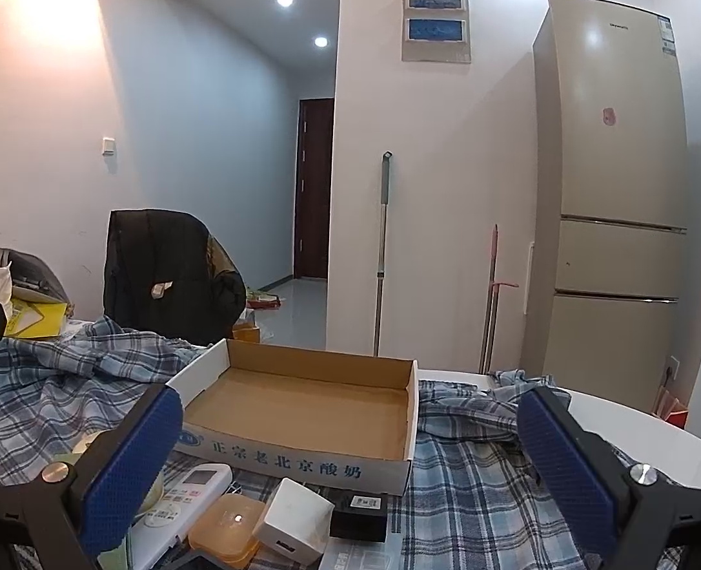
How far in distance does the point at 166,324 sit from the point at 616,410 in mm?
1555

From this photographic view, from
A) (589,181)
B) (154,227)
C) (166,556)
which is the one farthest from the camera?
(154,227)

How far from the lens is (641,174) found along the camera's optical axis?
1027mm

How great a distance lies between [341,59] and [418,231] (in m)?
0.91

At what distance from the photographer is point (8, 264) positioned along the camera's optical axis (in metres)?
0.52

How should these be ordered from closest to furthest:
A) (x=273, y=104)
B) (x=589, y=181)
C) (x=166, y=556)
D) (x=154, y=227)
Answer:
1. (x=166, y=556)
2. (x=589, y=181)
3. (x=154, y=227)
4. (x=273, y=104)

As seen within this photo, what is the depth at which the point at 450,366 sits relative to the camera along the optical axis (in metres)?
1.80

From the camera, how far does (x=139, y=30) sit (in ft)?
5.91

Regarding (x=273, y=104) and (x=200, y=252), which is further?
(x=273, y=104)

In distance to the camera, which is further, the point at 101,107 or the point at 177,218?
the point at 101,107

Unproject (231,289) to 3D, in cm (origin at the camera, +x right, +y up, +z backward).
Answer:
(-49.0, -2.2, -158.5)

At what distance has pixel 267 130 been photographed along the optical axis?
147.66 inches

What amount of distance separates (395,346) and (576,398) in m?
1.42

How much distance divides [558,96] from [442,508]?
131.1cm

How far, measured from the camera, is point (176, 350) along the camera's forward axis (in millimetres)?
506

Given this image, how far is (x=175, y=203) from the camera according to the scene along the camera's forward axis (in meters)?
2.52

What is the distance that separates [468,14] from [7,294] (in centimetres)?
198.5

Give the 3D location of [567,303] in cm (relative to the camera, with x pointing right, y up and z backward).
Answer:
(72.6, -6.6, -119.1)

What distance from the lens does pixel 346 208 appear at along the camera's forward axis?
71.46 inches

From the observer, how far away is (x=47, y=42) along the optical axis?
1209mm

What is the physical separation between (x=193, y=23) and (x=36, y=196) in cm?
178.9

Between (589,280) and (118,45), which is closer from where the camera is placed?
(589,280)

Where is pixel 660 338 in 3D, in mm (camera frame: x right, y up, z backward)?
(1122, -205, -1109)
